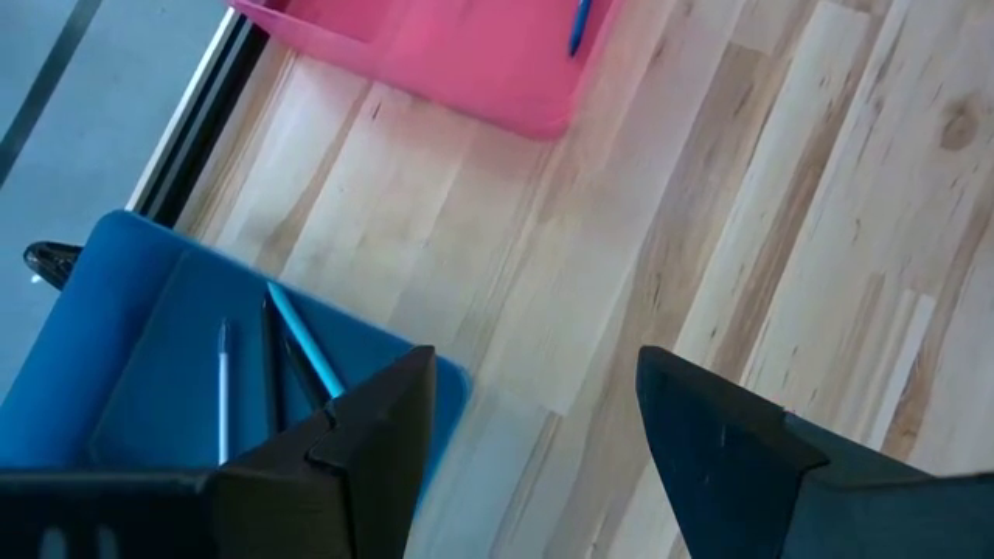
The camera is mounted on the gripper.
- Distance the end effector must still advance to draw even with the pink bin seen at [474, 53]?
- 306mm
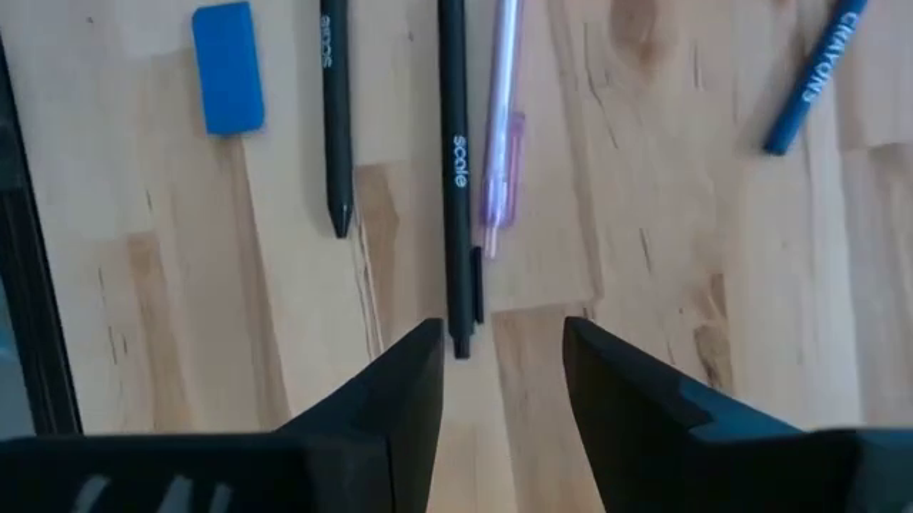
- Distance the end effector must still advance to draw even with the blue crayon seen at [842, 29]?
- 82mm
